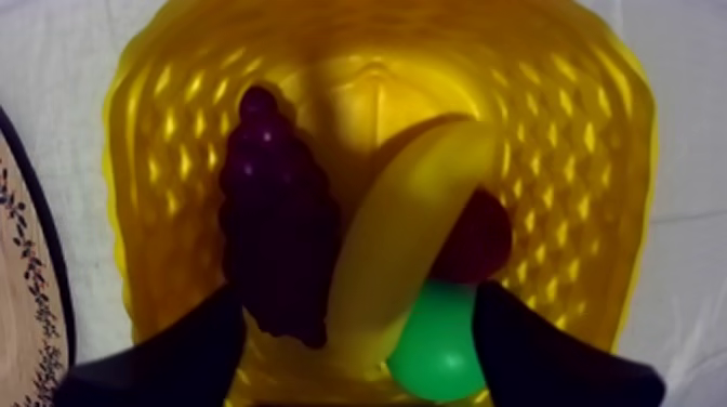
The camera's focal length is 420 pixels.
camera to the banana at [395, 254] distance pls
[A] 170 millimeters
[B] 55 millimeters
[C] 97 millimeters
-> [A]
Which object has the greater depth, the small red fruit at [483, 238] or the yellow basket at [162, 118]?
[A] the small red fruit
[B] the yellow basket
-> [A]
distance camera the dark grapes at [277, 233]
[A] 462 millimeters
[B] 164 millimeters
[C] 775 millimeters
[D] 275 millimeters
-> [B]
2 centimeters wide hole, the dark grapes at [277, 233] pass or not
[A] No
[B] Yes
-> [A]
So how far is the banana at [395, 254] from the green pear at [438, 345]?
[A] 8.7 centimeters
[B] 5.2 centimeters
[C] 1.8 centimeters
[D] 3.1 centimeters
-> [B]
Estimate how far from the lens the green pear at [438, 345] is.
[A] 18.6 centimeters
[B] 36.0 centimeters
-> [A]
